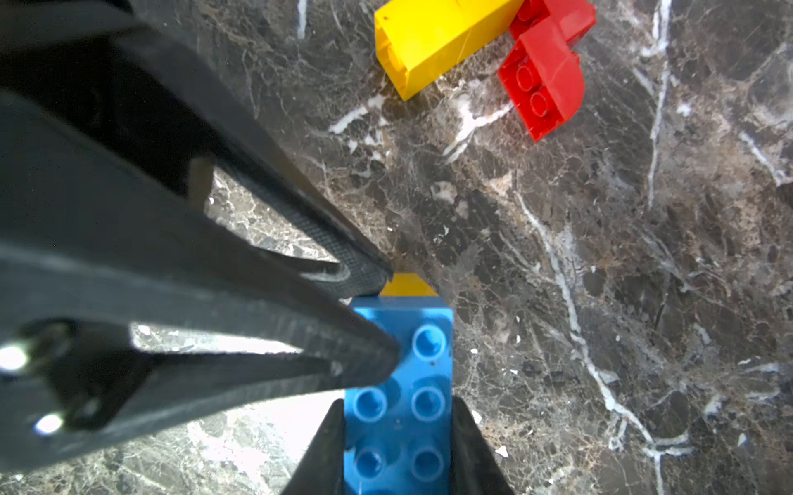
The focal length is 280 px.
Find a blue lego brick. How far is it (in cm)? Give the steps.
Location: (397, 435)
Endpoints: (345, 394), (451, 396)
Apparent span = √((451 - 345)² + (396 - 394)²) = 106 px
Real span ≈ 3.1 cm
Depth = focal length · real span / apparent span = 280 · 3.1 / 106 = 8.2 cm
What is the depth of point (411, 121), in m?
0.17
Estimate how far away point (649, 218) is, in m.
0.18
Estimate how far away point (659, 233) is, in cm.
18.1
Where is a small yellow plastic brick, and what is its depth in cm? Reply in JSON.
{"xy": [428, 33], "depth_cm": 14.0}
